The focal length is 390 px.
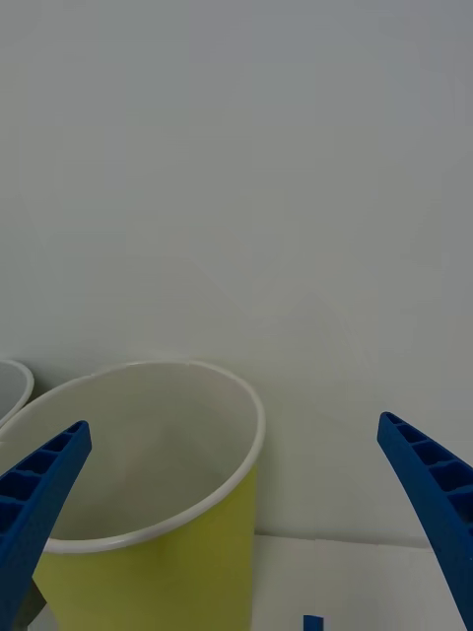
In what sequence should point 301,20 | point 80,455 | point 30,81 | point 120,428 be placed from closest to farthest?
point 80,455 < point 301,20 < point 30,81 < point 120,428

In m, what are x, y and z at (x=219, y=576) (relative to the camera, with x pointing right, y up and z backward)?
(-0.009, -0.181, -0.269)

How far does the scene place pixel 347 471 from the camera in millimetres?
411

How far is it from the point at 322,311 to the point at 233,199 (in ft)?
0.407

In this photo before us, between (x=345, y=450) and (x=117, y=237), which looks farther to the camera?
(x=345, y=450)

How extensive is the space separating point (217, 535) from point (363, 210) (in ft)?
0.851

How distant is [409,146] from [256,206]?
0.122m

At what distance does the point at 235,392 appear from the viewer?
13.40 inches

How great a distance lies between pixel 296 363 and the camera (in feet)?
1.214

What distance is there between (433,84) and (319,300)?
6.99 inches

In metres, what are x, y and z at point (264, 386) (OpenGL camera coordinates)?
(0.032, -0.068, -0.385)

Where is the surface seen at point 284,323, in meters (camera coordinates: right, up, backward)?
(0.047, -0.005, -0.356)

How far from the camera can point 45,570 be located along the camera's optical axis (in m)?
0.223

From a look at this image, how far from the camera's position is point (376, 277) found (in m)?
0.327

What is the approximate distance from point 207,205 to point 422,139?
0.170 m

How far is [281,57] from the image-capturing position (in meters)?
0.276

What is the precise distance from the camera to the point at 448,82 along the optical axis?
26.7cm

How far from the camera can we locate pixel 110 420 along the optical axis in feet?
1.260

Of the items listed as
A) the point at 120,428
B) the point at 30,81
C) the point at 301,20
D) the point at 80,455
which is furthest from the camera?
the point at 120,428

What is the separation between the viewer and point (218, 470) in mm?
395

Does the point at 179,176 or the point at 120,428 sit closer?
the point at 179,176

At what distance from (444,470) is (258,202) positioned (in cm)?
25.4

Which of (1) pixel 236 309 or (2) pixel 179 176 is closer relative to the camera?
(2) pixel 179 176
